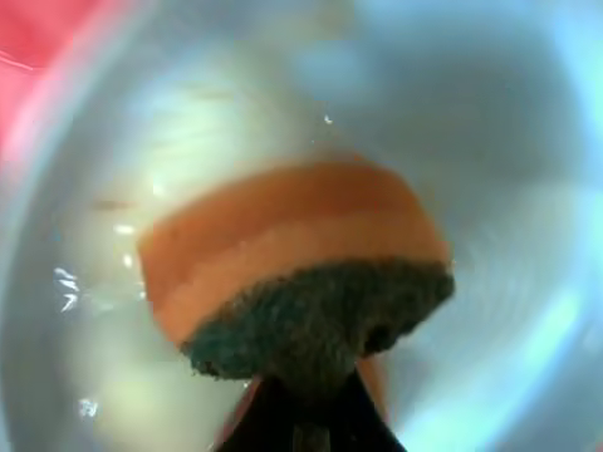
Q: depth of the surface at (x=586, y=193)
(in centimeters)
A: 11.7 cm.
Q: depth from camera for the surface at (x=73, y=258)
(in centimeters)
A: 8.4 cm.
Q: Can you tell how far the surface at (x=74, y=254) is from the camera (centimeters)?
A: 8.4 cm.
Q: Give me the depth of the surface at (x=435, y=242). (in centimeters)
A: 10.5 cm.
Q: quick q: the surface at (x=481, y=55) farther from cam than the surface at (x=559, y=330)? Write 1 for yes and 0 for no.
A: 0
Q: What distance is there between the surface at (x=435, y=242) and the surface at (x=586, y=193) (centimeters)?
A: 5.2 cm.
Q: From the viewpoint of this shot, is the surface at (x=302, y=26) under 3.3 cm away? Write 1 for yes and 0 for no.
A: 0
